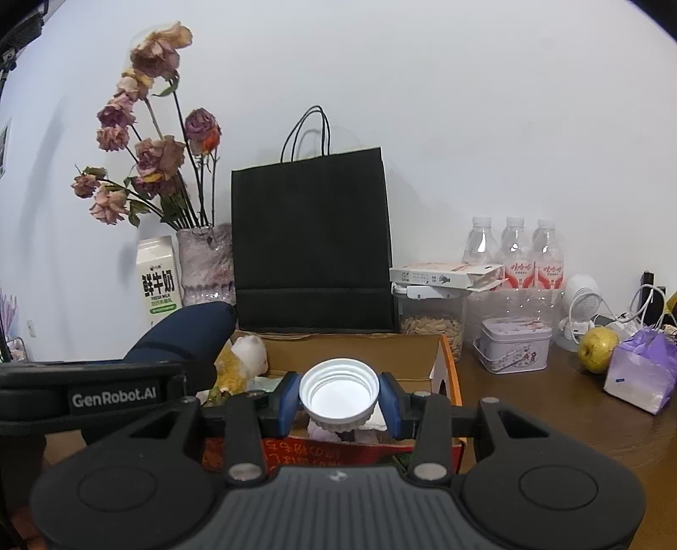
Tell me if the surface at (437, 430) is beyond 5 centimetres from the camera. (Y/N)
Y

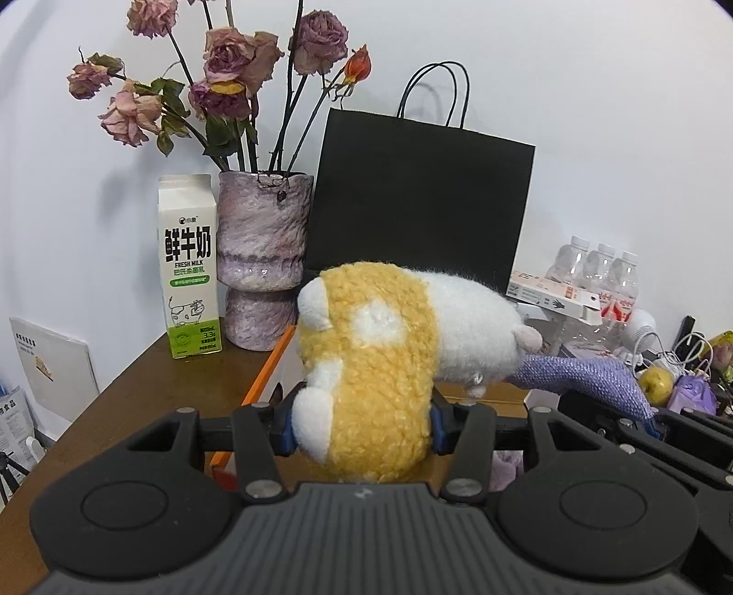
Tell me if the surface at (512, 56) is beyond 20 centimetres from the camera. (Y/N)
Y

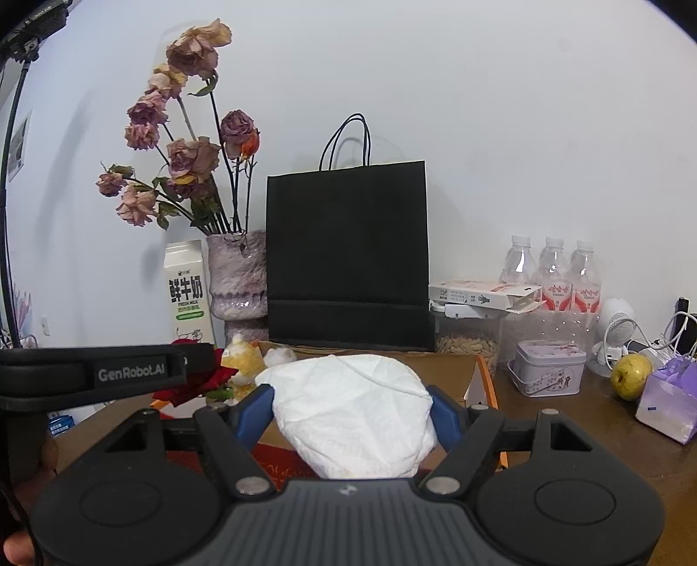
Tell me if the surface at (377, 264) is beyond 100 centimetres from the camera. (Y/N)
N

